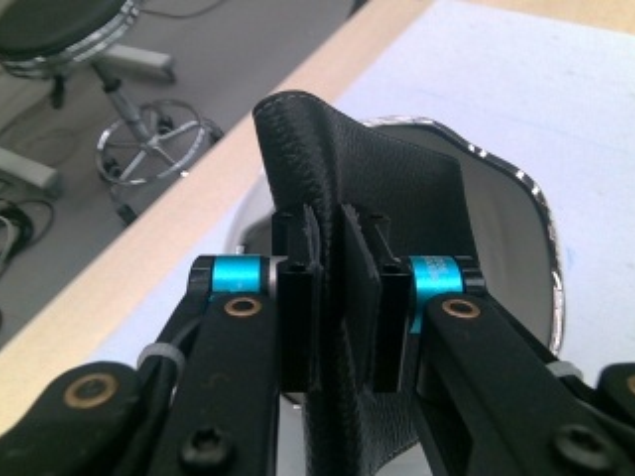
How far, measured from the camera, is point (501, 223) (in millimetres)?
180

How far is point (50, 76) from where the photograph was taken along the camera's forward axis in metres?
0.79

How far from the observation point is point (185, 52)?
1.58 m

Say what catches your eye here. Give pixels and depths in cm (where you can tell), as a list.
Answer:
- black leather wallet (364,179)
- metal bowl (522,229): 17.4 cm

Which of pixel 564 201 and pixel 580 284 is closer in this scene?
pixel 580 284

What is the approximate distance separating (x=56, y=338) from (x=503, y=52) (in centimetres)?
39.7

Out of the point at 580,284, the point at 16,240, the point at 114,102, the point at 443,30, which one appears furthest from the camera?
the point at 16,240

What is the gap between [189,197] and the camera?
13.21 inches

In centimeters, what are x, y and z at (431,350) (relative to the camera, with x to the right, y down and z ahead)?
(1.8, 1.8, 7.1)

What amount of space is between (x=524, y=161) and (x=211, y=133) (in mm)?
1069

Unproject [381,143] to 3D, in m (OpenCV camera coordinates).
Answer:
(0.021, -0.031, 0.145)

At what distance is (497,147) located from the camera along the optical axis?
0.30 metres

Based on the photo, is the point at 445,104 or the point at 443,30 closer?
the point at 445,104

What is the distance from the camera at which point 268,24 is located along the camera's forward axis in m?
1.58

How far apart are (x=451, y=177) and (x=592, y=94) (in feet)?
0.71

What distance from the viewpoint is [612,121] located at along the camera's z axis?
0.30 m

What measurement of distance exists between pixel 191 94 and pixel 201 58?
7.77 inches

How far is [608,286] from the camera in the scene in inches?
9.40
